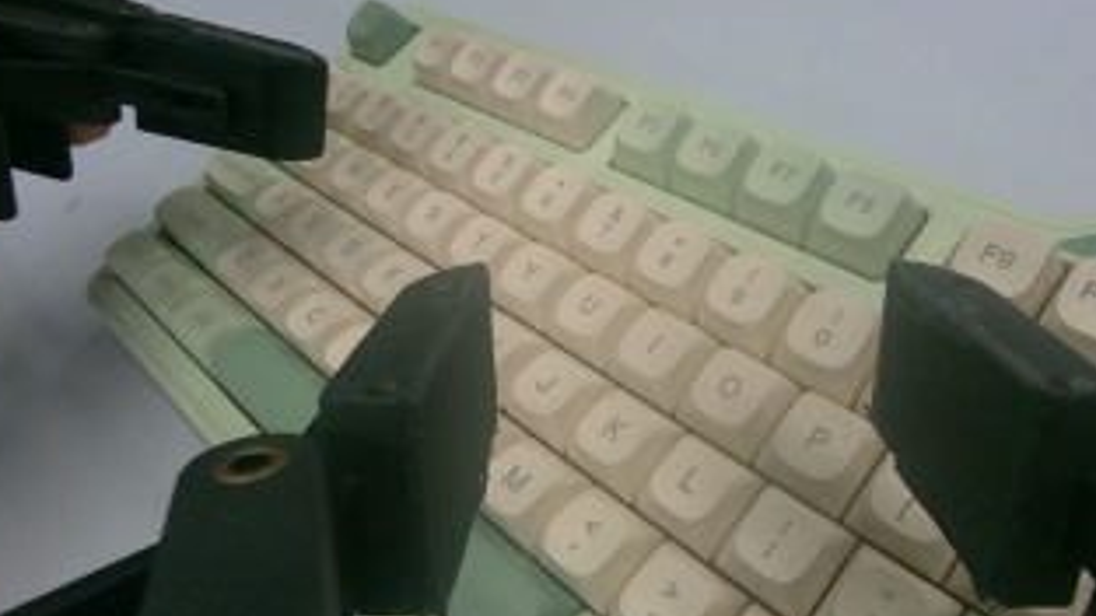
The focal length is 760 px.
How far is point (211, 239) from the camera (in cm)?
21.3
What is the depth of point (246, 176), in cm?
22.5
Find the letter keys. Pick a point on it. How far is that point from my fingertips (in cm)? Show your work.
Where the fingertips would meet: pixel (692, 369), depth ≈ 11.2 cm
Letter keys: pixel (688, 407), depth ≈ 14.6 cm
Ahead = object depth - fingertip depth = 14.6 - 11.2 = 3.4 cm
Right of the fingertips ≈ 0.2 cm
Down from the fingertips ≈ 0.9 cm
Straight-line distance = √(ahead² + right² + down²) = √(3.4² + 0.2² + 0.9²) = 3.5 cm
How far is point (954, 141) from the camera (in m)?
0.206
